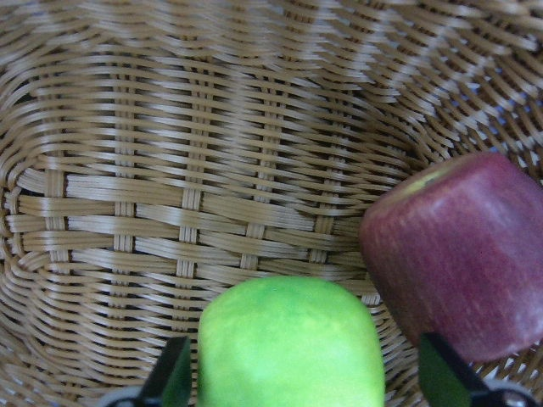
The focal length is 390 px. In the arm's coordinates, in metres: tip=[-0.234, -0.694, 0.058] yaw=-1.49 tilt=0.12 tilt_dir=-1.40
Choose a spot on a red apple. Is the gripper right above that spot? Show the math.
Red apple: at (451, 241)
Going straight down, the gripper lands at: (302, 346)
Error right in the image ≈ 0.052 m
Error up in the image ≈ 0.045 m
Image right, in the arm's axes = (cos(yaw), sin(yaw)) = (cos(-1.49), sin(-1.49)) = (0.081, -0.997)
Image up, in the arm's axes = (-sin(yaw), cos(yaw)) = (0.997, 0.081)
Move = error right · image right + error up · image up = 0.052 · (0.081, -0.997) + 0.045 · (0.997, 0.081) = (0.049, -0.048) m
Target = tip + move = (-0.234, -0.694) + (0.049, -0.048) = (-0.185, -0.742) m
Distance to move = √(0.049² + (-0.048)²) = 0.069 m
Lined up (within 0.02 m)? 0.069 ≥ 0.02, so no
